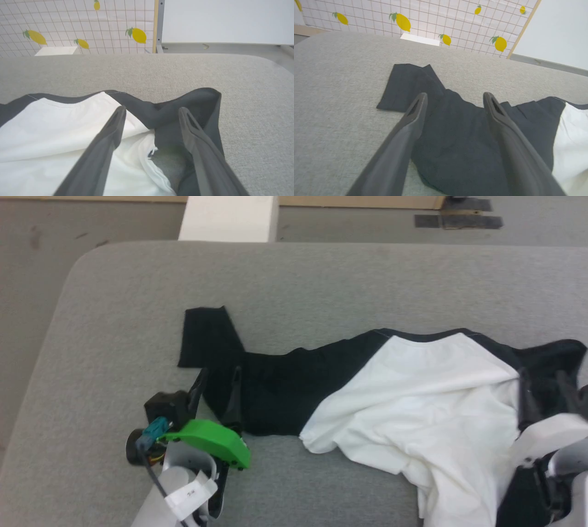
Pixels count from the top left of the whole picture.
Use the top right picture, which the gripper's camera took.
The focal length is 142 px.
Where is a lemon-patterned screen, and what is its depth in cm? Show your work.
Location: (409, 14)
Edge pixels: (305, 23), (525, 23)
Span in pixels = 525 - 305 = 220 px
Real span ≈ 129.1 cm
Depth = focal length * real span / span in pixels = 142 * 129.1 / 220 = 83.3 cm
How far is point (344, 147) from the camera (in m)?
0.152
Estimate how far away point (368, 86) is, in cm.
22.1
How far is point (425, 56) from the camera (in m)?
0.319
